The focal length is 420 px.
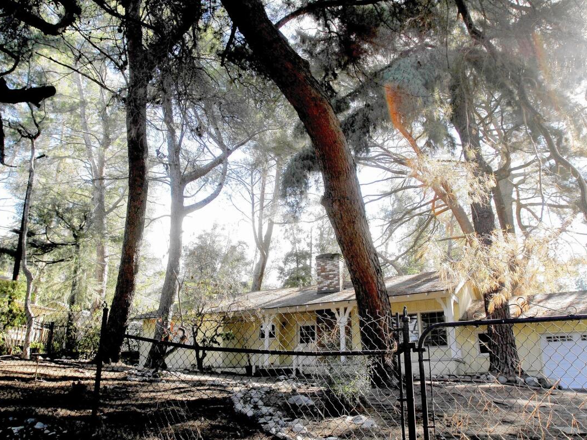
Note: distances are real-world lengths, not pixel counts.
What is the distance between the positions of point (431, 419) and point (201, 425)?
2.27 m

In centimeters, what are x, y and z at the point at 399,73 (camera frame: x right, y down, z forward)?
(192, -267, 768)

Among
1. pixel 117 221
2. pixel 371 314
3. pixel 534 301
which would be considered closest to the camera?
pixel 371 314

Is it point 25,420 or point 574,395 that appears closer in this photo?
point 25,420

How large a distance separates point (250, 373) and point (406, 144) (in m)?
7.63

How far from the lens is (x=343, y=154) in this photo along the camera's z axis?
5.79m

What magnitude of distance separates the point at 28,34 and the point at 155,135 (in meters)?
4.31

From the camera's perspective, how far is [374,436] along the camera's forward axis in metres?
3.65

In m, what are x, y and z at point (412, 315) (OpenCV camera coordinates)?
(3.53, 2.84, 12.53)

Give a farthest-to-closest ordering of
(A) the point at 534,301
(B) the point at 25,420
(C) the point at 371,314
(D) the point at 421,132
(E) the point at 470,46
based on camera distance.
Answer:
(A) the point at 534,301, (D) the point at 421,132, (E) the point at 470,46, (C) the point at 371,314, (B) the point at 25,420

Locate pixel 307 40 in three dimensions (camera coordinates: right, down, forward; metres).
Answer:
(0.24, -3.16, 7.37)

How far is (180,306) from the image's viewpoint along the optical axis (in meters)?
9.60

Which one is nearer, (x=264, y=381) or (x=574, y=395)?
(x=574, y=395)

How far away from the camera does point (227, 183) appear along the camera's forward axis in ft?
48.5

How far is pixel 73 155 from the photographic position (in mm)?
19632

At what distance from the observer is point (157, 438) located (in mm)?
3715

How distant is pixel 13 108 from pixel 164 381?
634cm

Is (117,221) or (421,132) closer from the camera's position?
(421,132)

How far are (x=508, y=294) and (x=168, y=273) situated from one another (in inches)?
347

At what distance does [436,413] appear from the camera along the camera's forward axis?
4.46 metres

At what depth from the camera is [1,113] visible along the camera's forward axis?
769 cm

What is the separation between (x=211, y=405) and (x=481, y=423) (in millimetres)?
2993

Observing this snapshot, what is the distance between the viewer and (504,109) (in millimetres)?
9481
